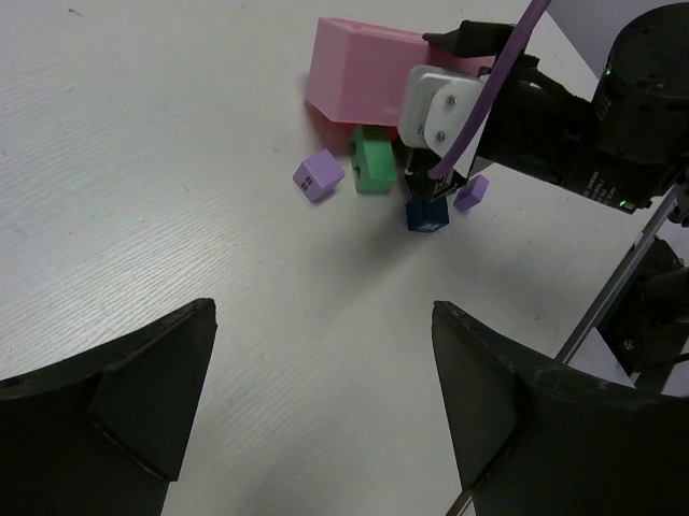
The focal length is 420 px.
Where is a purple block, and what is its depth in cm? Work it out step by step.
Location: (317, 176)
Endpoints: (302, 189), (336, 161)
Span in pixels = √((336 - 302)² + (189 - 161)²) = 44 px
Real span ≈ 3.9 cm
Distance = focal length × real span / span in pixels = 420 × 3.9 / 44 = 37.2 cm
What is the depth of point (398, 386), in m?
0.371
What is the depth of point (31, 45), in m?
0.329
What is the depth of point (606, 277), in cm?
51.7
